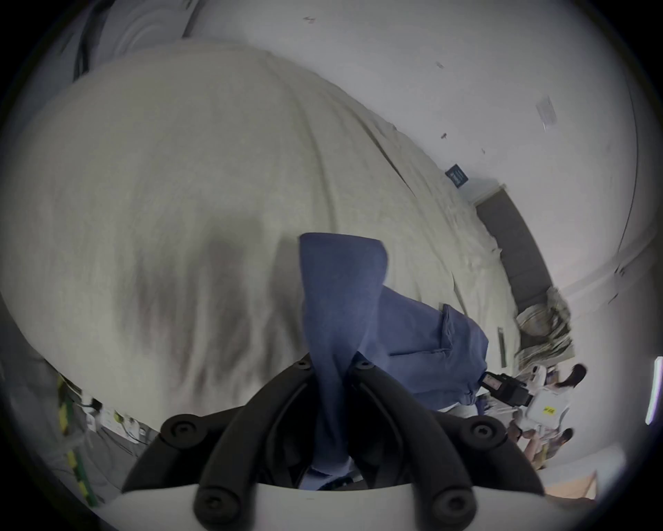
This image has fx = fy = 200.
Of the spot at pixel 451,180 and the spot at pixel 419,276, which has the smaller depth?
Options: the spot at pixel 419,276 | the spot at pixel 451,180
the spot at pixel 419,276
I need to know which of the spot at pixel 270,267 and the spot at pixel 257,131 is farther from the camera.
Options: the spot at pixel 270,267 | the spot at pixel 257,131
the spot at pixel 257,131
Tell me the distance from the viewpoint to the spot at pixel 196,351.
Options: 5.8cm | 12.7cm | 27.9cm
12.7cm
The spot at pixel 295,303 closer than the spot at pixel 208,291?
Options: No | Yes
No
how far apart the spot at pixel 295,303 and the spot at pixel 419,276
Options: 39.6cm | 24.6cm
24.6cm
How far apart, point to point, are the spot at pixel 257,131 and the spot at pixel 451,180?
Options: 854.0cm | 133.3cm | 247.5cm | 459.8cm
133.3cm
